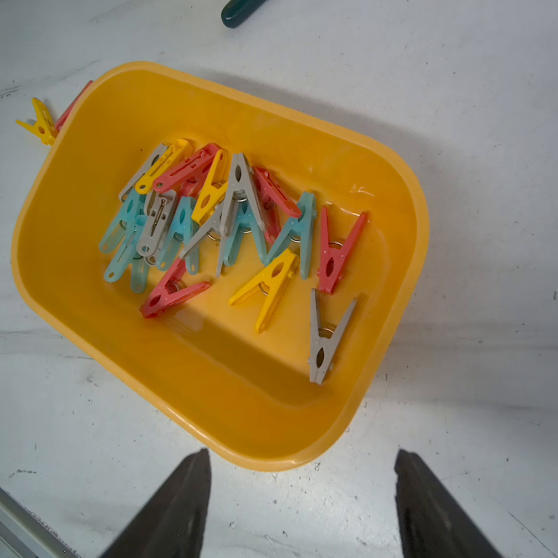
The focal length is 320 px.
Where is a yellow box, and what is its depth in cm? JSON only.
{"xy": [226, 378], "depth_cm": 22.4}
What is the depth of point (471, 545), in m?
0.062
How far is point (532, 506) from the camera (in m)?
0.177
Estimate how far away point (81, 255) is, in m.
0.254
